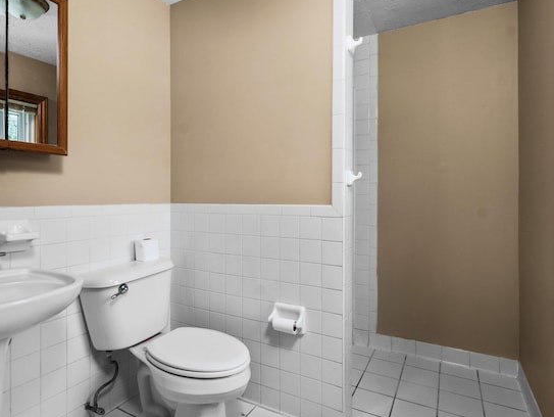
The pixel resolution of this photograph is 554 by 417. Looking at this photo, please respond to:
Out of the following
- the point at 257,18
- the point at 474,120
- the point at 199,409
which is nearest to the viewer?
the point at 199,409

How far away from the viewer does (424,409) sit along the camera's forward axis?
1.87m

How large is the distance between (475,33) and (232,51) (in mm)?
1622

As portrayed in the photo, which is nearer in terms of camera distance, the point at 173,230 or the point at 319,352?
the point at 319,352

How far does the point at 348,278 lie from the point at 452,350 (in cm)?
122

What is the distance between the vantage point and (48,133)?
1398mm

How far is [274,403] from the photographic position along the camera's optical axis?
179 centimetres

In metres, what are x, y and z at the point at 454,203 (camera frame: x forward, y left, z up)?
(2.34, -1.19, 0.03)

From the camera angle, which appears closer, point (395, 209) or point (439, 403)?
point (439, 403)

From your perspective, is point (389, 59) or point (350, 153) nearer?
point (350, 153)

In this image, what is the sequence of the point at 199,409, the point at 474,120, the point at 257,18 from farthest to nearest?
the point at 474,120 > the point at 257,18 > the point at 199,409

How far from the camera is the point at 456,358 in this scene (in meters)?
2.36

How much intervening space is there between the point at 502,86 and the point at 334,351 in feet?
6.35

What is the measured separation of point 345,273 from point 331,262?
84 millimetres

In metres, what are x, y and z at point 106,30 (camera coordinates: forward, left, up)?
(1.69, 0.89, 0.93)

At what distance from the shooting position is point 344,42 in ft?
5.19

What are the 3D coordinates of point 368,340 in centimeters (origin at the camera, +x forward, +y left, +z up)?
(263, -69, -99)

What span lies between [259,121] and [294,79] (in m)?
0.28

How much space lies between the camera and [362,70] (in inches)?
102

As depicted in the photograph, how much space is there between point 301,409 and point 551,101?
182 cm

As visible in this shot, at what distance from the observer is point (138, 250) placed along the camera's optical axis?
1830 millimetres

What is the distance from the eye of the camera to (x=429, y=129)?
239 cm

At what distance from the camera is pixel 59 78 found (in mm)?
1425
